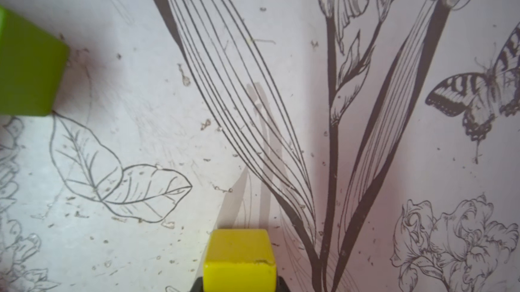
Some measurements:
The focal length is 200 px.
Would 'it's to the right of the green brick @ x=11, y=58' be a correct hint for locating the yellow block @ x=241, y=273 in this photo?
Yes
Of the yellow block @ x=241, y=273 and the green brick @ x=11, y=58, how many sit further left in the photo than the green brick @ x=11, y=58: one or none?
None
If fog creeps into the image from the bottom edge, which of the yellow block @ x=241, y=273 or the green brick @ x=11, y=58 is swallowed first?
The yellow block
